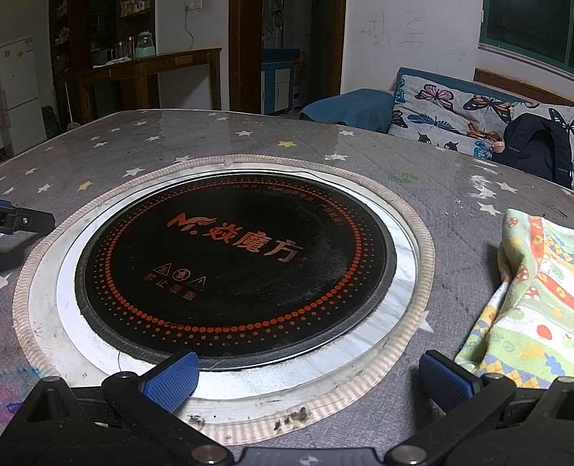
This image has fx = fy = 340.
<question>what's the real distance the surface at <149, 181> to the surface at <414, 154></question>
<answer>approximately 316 millimeters</answer>
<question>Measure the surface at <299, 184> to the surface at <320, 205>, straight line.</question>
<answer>approximately 44 millimeters</answer>
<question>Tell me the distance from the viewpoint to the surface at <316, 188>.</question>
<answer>approximately 315 millimeters</answer>
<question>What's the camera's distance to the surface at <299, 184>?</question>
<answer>approximately 320 millimeters</answer>
